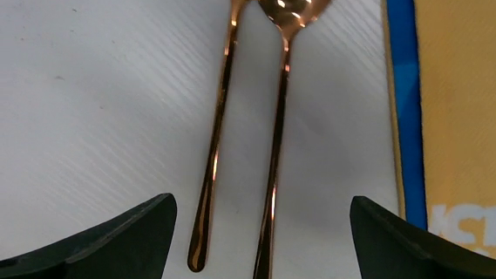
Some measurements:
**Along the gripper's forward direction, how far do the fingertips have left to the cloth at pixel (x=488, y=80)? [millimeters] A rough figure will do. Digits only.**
45

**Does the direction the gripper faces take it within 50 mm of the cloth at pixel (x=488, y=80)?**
no

